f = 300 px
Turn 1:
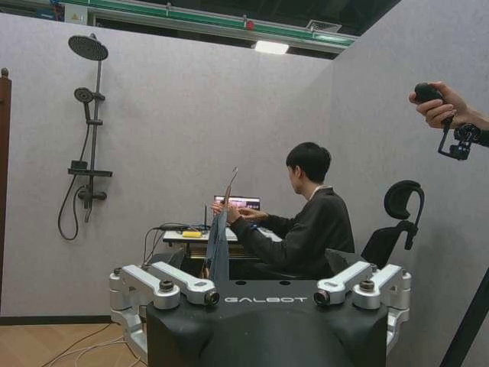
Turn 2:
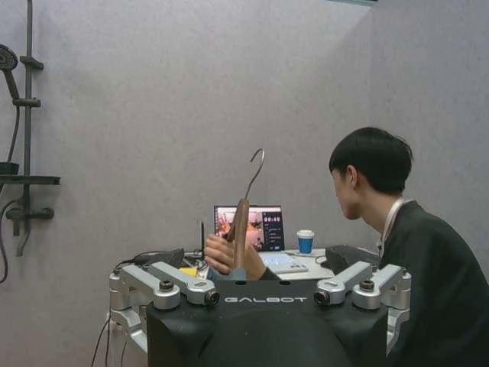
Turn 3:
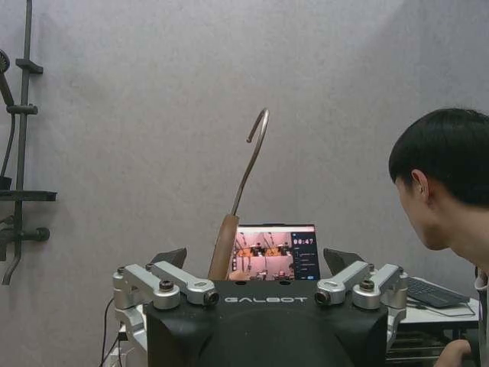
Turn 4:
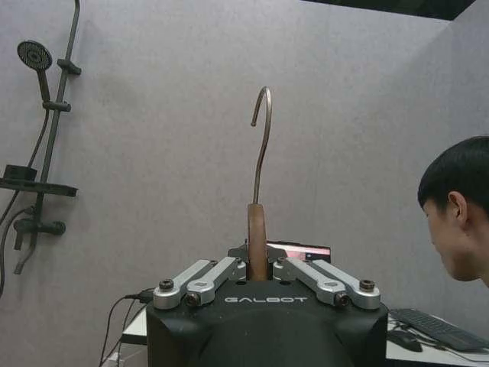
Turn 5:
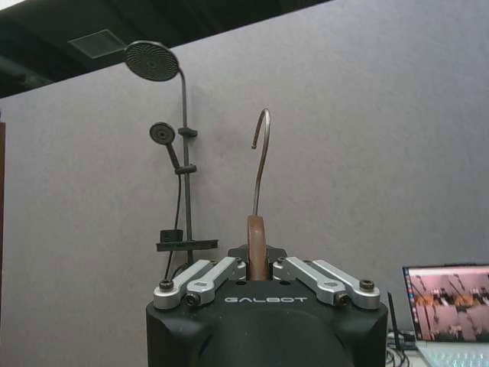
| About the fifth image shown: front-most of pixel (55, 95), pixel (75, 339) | Pixel (75, 339). |
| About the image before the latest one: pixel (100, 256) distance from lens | 1.28 metres. |
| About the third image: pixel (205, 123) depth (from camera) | 1.36 metres. |
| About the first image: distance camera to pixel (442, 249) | 1.32 metres. |
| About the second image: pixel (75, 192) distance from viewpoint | 1.48 metres. |
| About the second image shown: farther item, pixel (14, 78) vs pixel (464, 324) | Pixel (14, 78). |
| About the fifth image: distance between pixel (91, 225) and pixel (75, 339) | 0.63 metres. |
